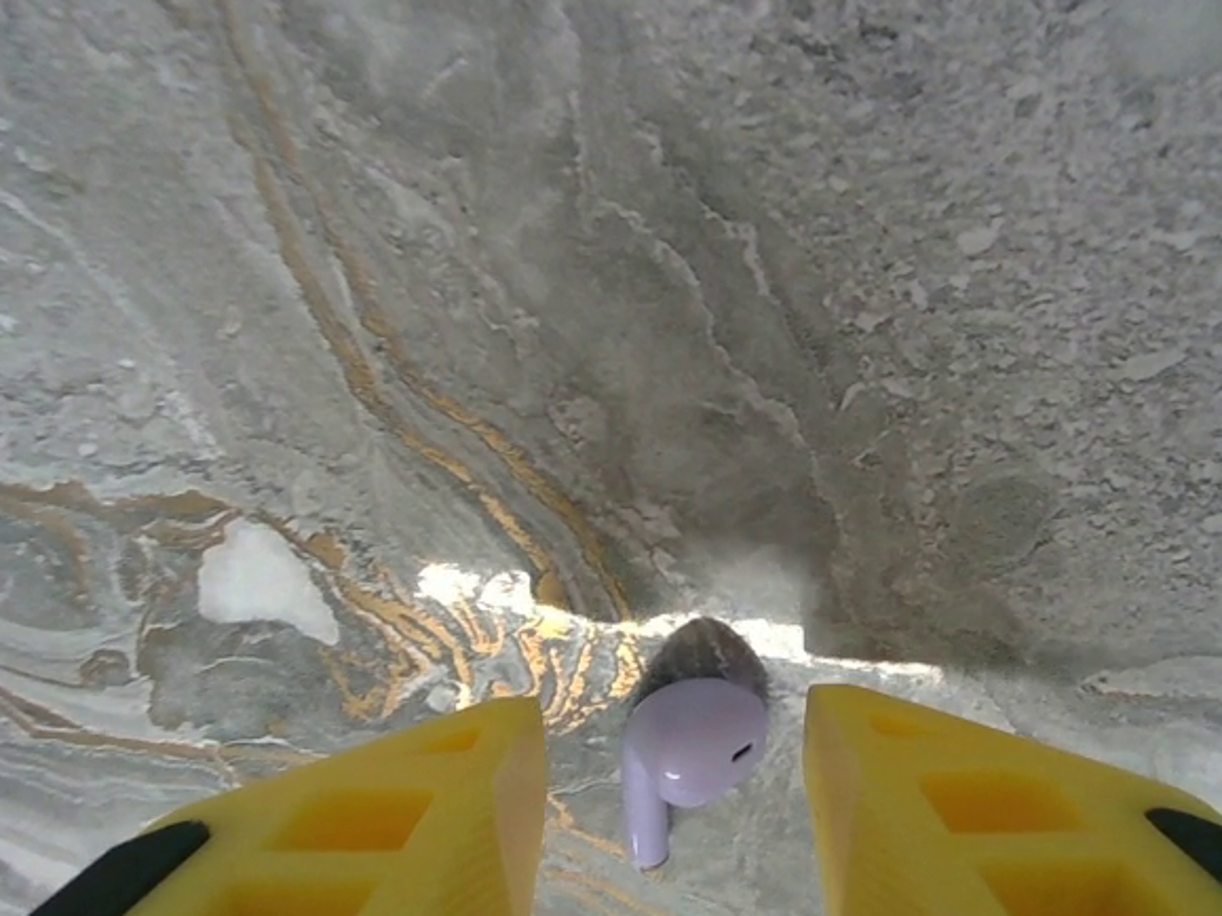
Looking at the picture, what's the actual width of the earbud? A rough figure will do.
Answer:
15 mm
Checking: how far is the earbud from my camera right now? A rough figure will do.
Answer:
101 mm
